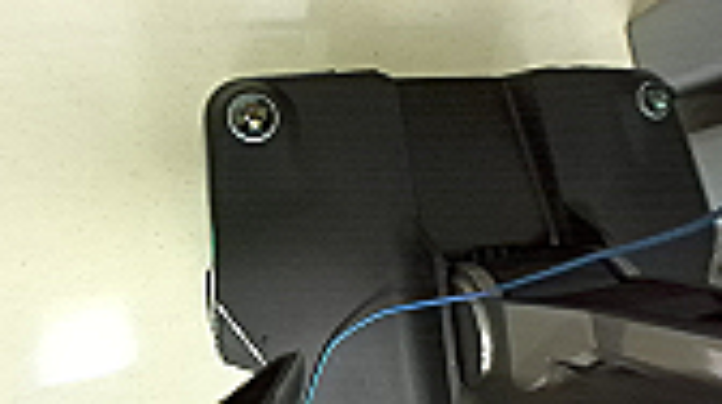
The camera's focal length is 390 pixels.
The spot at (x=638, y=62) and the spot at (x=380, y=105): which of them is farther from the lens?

The spot at (x=638, y=62).

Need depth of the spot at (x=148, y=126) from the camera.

Roughly 677 mm.

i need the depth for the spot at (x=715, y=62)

Roughly 759 mm.

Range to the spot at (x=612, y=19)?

Roughly 916 mm.

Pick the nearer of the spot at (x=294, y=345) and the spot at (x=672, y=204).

The spot at (x=294, y=345).

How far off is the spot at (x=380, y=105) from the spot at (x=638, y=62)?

Roughly 795 mm.

